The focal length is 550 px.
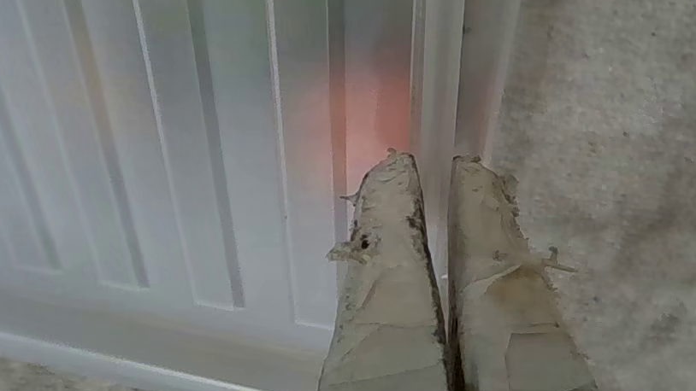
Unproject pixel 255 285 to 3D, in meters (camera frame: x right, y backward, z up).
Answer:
(-0.049, -0.295, -0.048)

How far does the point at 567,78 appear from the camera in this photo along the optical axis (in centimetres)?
21.7

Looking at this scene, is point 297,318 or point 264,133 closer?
point 264,133

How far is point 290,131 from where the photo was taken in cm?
24.5

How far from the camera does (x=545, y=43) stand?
213 millimetres

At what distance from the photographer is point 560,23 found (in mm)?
208

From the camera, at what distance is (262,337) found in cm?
31.5

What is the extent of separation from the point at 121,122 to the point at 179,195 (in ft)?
0.140

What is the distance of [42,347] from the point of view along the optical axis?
33.2 centimetres

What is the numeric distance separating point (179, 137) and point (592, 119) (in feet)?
0.600

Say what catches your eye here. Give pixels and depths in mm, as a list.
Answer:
- ribbed lid [136, 112]: 260 mm

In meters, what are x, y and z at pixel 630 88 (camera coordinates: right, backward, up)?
(0.114, -0.214, 0.043)

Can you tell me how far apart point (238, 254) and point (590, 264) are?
0.573ft

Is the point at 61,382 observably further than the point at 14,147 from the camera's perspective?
Yes

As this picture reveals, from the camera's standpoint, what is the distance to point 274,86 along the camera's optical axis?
0.238 m

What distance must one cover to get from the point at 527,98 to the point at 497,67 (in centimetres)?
1.8

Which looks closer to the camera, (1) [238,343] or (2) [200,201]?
(2) [200,201]

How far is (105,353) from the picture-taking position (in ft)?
1.035
